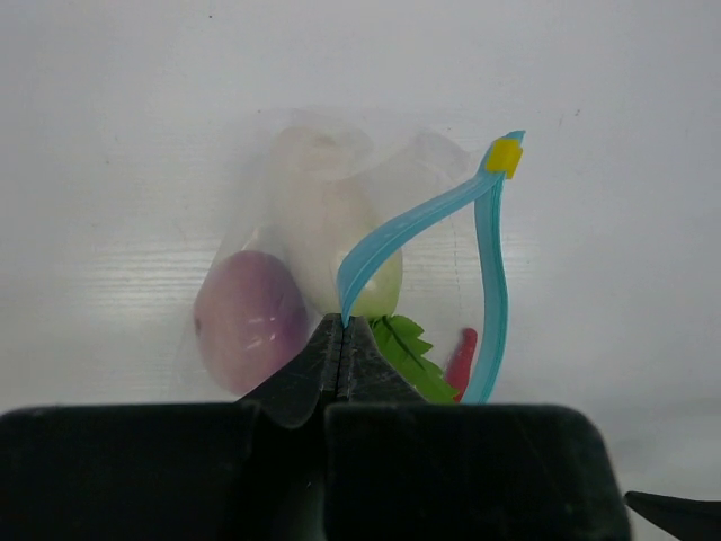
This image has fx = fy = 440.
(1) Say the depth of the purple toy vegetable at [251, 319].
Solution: 224 millimeters
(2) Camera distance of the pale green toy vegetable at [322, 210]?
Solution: 261 millimeters
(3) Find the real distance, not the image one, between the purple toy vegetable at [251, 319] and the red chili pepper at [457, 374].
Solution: 174 millimeters
